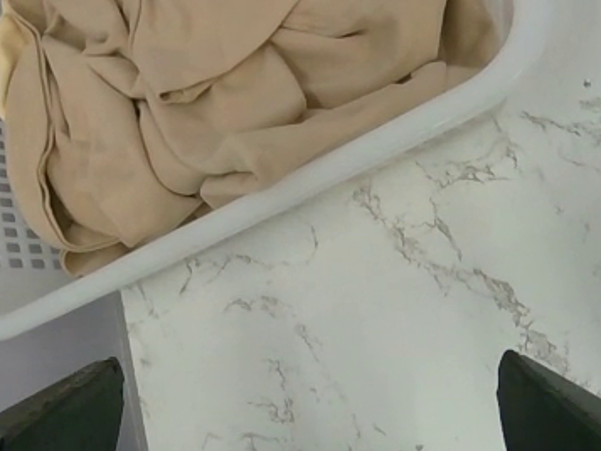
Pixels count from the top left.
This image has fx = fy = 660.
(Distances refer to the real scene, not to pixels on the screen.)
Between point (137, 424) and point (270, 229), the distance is 0.16 m.
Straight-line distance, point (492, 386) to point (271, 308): 0.14 m.
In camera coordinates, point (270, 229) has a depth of 0.40 m.
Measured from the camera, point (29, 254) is 0.41 m away.
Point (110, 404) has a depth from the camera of 0.14 m.
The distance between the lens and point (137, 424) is 0.44 m.
